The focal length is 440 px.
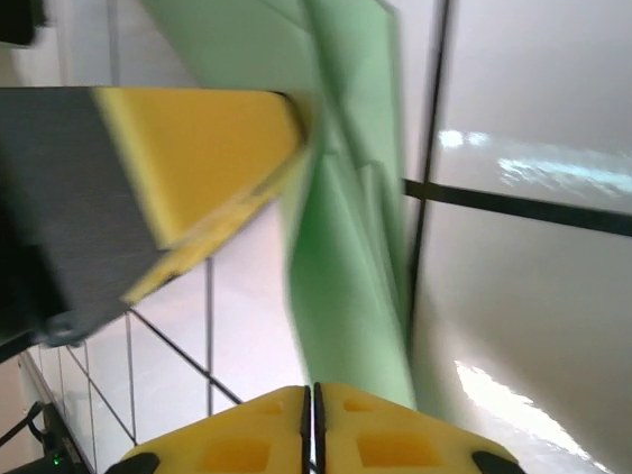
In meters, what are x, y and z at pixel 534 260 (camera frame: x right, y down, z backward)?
(0.044, 0.005, -0.091)

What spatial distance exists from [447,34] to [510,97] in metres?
0.021

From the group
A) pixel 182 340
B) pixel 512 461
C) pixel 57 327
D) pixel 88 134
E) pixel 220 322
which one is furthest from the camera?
pixel 182 340

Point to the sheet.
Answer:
[349,262]

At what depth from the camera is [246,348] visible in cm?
17.5

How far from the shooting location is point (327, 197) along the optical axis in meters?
0.125

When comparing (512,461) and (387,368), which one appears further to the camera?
(387,368)

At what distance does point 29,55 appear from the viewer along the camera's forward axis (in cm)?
37.2

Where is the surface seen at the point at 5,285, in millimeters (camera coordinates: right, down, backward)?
(-80, 13, -111)

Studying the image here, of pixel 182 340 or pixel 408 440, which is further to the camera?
pixel 182 340

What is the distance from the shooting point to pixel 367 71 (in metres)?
0.115

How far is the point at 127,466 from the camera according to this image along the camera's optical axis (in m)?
0.060

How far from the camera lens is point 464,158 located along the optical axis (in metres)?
0.099

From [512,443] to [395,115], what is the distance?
81 millimetres

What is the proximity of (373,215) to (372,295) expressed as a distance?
2.2 centimetres

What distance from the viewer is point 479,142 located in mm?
96

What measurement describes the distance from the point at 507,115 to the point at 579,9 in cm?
2.1

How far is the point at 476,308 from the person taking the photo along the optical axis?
101mm
